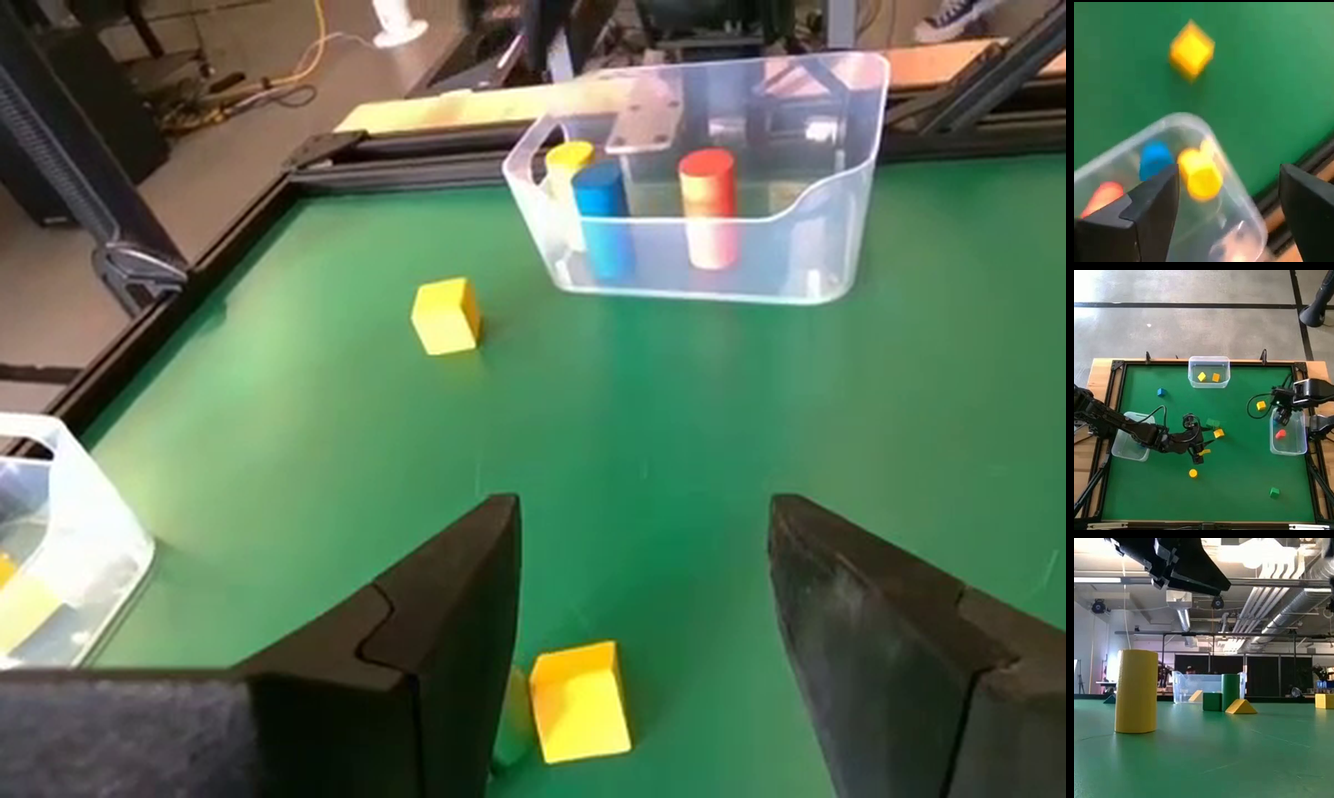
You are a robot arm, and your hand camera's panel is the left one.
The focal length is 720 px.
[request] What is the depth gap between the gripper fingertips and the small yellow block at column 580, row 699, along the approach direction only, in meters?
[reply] 0.101
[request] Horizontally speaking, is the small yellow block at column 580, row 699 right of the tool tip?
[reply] No.
